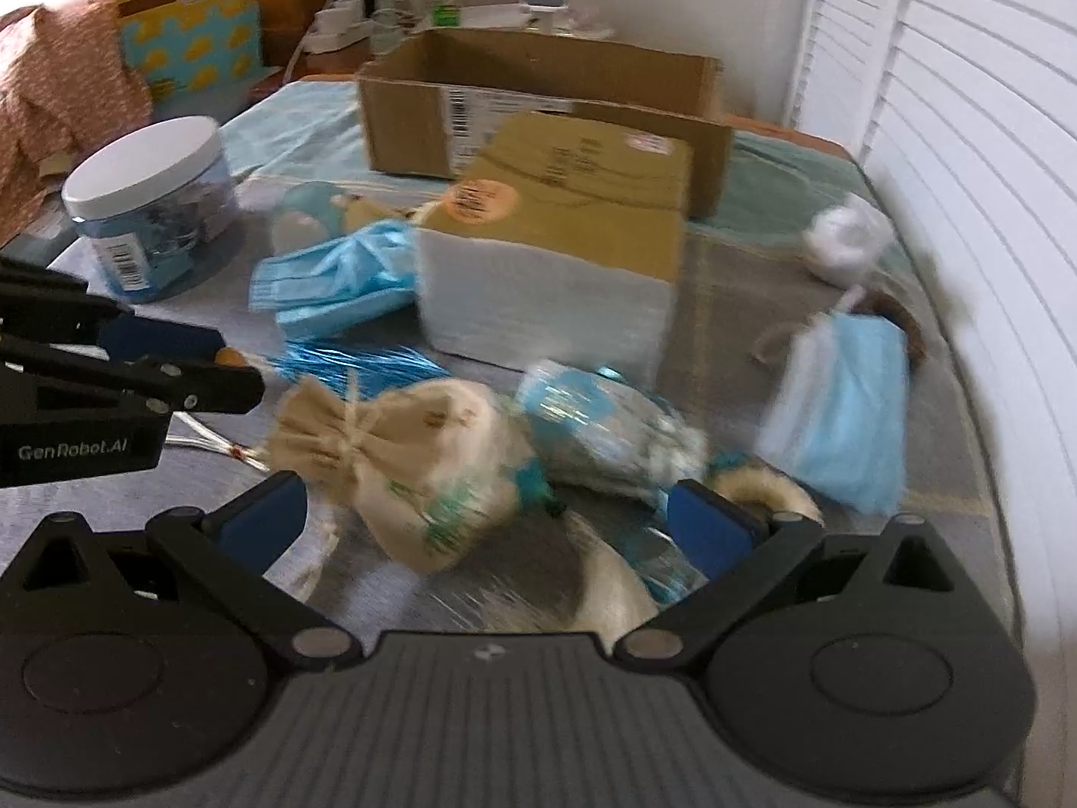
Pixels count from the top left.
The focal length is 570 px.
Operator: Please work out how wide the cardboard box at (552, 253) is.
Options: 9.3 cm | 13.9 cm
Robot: 9.3 cm
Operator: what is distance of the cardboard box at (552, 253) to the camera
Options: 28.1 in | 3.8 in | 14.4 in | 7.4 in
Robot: 7.4 in
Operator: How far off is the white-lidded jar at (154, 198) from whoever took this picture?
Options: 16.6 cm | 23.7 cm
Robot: 23.7 cm
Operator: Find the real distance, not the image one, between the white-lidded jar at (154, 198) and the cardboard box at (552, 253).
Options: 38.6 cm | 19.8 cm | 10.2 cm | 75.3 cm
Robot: 19.8 cm
